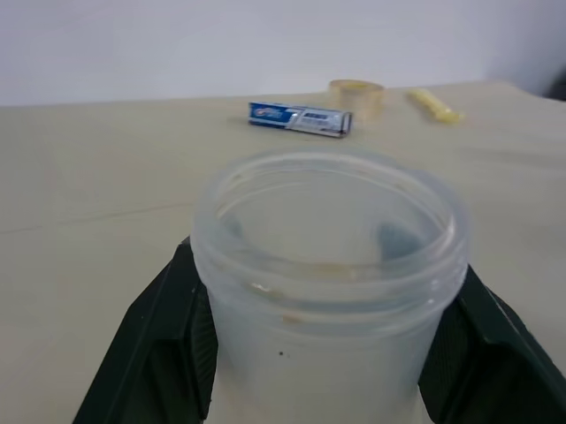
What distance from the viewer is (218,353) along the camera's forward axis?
0.234 feet

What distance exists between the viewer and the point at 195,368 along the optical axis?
63mm

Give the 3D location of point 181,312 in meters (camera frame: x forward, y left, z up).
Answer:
(0.062, 0.018, -0.018)

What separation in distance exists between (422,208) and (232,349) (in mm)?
48

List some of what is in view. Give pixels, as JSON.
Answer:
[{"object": "clear container", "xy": [327, 266]}]

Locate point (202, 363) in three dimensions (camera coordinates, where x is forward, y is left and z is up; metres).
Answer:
(0.065, 0.015, -0.029)

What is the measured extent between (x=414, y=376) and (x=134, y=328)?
0.06 metres

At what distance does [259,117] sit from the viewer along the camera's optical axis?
20.51 inches

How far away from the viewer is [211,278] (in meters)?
0.06

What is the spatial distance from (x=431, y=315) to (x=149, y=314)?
50 millimetres

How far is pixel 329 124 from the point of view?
0.49 meters

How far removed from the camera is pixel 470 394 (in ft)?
0.21

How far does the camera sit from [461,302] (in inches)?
2.52

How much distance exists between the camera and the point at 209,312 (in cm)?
6.8
